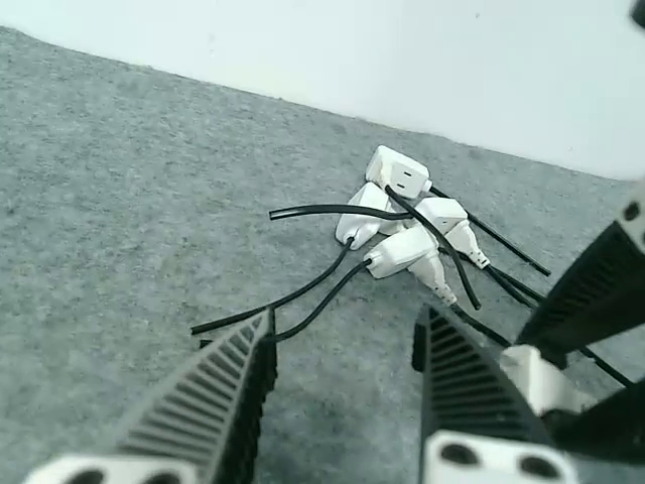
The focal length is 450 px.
Of the spot at [23, 378] and the spot at [499, 164], the shallower in depth is the spot at [23, 378].
The real-world distance between the spot at [511, 196] and the spot at [499, 164] is approximately 6.5 cm.
The camera sees the spot at [511, 196] at a depth of 49.0 cm.
Of the two, the spot at [151, 141] and the spot at [421, 330], the one nearest the camera is the spot at [421, 330].
The distance from the camera to the spot at [311, 241] comes out to 31.9 cm.
